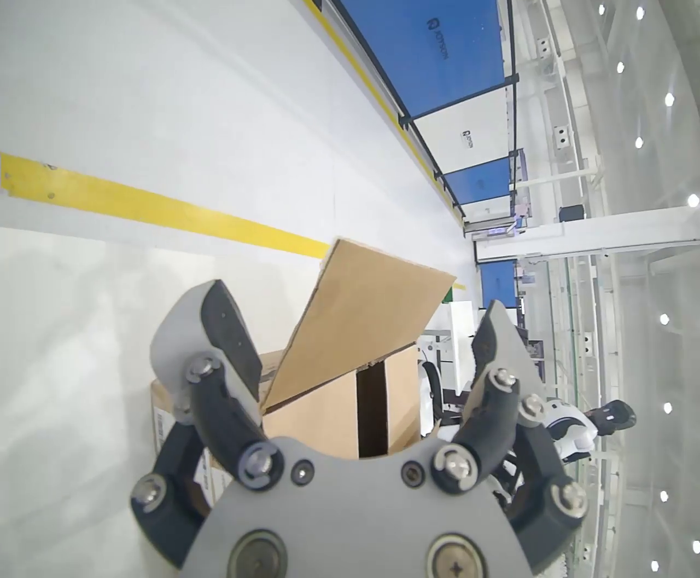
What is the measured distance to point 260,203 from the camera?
1.160 meters

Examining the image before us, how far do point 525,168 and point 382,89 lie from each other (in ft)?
12.836

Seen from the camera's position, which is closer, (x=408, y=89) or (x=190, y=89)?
(x=190, y=89)

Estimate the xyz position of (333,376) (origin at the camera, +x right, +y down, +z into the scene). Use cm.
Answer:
(-2.1, 7.7, 22.9)

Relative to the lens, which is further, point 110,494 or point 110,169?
point 110,169

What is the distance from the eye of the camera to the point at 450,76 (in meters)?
2.209

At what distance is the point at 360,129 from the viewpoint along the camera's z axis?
2000 millimetres

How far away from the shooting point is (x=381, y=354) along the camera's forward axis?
0.310 m

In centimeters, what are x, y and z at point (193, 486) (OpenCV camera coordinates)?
(-4.7, 5.7, 7.1)

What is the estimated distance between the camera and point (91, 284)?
0.212 metres

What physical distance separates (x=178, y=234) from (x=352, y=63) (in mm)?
1983

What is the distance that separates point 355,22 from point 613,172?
17.160 feet

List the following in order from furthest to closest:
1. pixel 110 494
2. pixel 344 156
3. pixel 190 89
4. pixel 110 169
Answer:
pixel 344 156 > pixel 190 89 > pixel 110 169 > pixel 110 494

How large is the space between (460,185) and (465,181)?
114 mm

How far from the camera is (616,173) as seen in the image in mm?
4277

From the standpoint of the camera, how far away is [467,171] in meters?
3.730

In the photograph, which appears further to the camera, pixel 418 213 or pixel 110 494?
pixel 418 213

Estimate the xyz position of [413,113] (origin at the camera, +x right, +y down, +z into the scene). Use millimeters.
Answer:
(584, -1833, 2673)

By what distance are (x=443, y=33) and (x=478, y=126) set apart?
1.235 m

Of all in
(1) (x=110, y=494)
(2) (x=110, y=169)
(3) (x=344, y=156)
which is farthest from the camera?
(3) (x=344, y=156)

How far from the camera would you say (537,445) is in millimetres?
71

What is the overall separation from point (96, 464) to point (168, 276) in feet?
0.578

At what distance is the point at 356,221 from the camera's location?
1.885m
